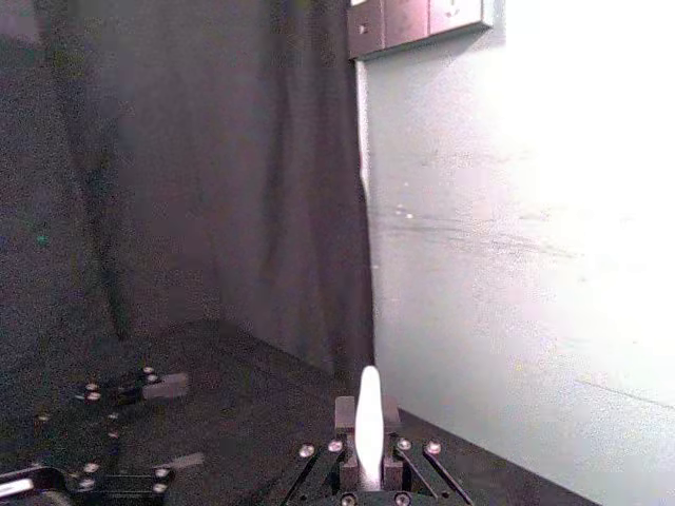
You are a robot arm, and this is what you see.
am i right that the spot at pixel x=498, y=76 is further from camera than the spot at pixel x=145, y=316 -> no
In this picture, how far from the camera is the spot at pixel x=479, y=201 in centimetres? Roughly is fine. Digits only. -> 69
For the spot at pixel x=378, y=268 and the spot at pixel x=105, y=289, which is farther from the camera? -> spot at pixel x=378, y=268
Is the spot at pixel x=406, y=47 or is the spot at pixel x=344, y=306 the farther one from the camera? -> spot at pixel x=344, y=306
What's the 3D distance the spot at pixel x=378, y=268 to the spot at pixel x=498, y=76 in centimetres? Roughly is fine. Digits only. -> 42
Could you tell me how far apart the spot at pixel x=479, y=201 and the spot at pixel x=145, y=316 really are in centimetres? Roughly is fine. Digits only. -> 62
